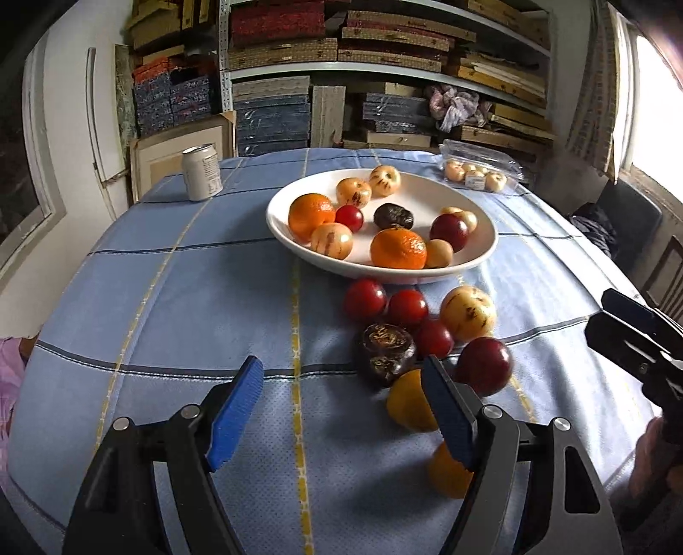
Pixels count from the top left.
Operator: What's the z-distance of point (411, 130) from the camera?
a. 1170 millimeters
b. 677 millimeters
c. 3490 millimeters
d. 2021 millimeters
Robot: a. 1170 millimeters
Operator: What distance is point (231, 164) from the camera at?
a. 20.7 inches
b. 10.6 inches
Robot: a. 20.7 inches
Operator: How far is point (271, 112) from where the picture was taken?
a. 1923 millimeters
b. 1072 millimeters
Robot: b. 1072 millimeters
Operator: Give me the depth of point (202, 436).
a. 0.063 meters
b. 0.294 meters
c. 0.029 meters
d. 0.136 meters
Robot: a. 0.063 meters
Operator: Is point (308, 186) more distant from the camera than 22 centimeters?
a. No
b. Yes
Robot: b. Yes
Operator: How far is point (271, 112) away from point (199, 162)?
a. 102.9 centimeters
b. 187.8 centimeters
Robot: a. 102.9 centimeters
